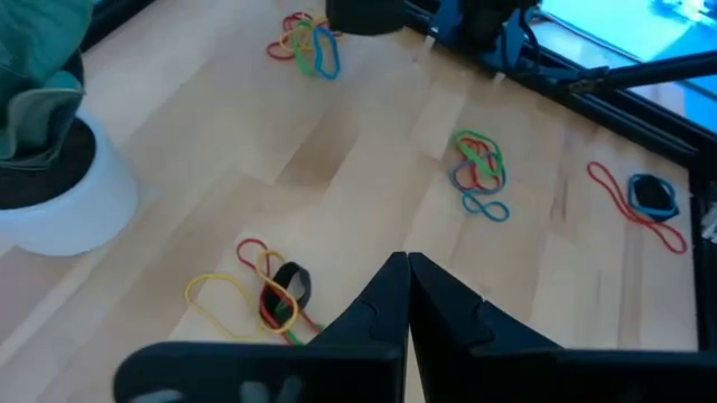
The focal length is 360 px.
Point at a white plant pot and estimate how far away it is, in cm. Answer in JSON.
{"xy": [61, 227], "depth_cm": 25.3}
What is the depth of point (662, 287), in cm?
40.3
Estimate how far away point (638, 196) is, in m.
0.448
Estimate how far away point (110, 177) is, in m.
0.265
